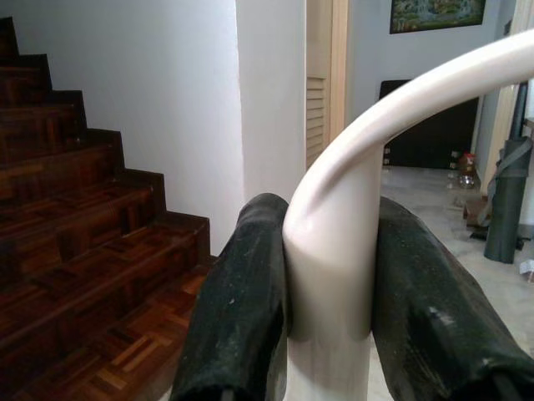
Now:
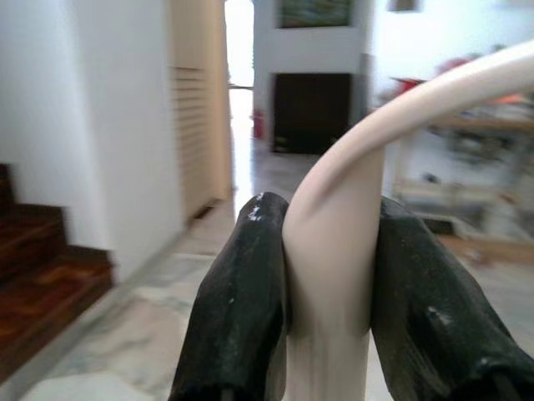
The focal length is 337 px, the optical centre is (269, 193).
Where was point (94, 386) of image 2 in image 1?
out of view
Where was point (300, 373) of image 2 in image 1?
moved
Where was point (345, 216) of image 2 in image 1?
moved
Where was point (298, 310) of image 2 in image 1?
on the gripper
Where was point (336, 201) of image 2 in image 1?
moved
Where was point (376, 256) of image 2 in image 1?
on the gripper
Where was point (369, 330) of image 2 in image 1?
on the gripper
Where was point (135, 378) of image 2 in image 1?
out of view
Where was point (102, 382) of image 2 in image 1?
out of view
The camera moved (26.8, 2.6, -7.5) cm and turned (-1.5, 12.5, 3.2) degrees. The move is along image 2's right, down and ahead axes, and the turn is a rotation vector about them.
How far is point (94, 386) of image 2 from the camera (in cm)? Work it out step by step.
Same point in image 1: out of view, so can't triangulate
Depth ~ 98.2 cm
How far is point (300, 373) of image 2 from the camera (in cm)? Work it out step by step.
Same point in image 1: it moved, so can't triangulate
Depth ~ 8.2 cm
